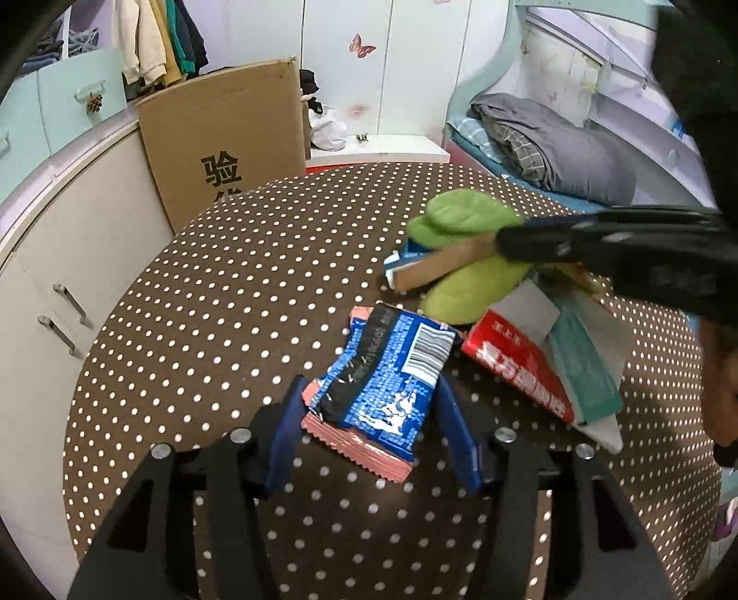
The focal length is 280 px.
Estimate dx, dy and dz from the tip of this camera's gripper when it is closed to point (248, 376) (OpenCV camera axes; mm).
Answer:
(-61, 0, 1)

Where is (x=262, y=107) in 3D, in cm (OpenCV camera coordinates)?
(-26.7, -49.5, 53.4)

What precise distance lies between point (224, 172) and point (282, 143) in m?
0.18

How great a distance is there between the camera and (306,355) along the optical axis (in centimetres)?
14.2

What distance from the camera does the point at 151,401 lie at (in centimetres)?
11.5

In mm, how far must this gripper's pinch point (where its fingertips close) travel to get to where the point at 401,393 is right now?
22

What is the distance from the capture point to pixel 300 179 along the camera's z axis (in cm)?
26.3

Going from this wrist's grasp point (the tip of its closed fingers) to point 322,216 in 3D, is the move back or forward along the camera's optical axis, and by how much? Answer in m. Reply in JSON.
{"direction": "forward", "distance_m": 0.089}

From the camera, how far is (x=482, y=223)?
0.484 ft

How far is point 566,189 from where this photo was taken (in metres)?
0.93

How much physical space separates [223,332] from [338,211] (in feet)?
0.45

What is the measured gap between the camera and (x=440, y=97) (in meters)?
1.17

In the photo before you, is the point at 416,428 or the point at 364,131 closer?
the point at 416,428

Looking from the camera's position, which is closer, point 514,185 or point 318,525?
point 318,525

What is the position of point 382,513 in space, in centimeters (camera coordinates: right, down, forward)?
(0.5, 8.5, 9.5)

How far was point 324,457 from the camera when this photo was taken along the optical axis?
10.9cm

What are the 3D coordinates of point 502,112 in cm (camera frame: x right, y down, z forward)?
(63.5, -94.6, 102.4)

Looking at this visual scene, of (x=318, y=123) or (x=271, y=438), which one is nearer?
(x=271, y=438)

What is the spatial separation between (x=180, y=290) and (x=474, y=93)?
165.3 centimetres

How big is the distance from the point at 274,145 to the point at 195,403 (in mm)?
722

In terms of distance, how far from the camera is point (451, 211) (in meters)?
0.16

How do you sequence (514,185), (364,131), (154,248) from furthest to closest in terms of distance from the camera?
1. (364,131)
2. (154,248)
3. (514,185)

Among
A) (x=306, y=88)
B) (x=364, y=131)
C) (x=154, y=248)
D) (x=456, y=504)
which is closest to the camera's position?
(x=456, y=504)

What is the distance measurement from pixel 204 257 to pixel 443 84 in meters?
1.55

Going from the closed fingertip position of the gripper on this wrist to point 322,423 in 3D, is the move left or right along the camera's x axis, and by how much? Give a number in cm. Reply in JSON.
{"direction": "left", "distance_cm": 1.9}

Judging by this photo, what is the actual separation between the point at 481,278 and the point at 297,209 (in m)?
0.16

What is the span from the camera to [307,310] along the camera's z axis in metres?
0.16
